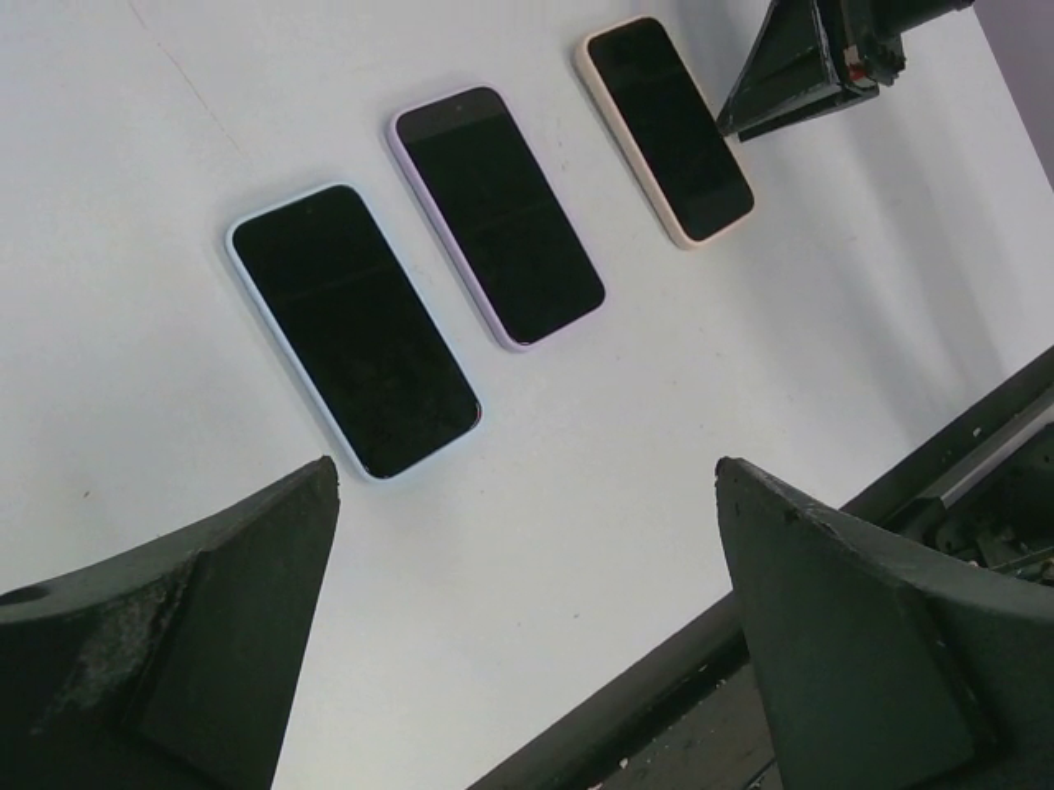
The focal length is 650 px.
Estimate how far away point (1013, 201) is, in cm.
56.3
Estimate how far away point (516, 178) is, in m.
0.37
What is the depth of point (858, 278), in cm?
47.8
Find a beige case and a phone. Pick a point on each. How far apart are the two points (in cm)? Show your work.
Beige case: at (583, 61), depth ≈ 40.2 cm
Phone: at (320, 270), depth ≈ 32.3 cm
Gap across the image ≈ 20.3 cm
Depth gap = 40.2 - 32.3 = 7.9 cm
Total distance = sqrt(gap across the image^2 + depth gap^2) = sqrt(20.3^2 + 7.9^2) = 21.8 cm
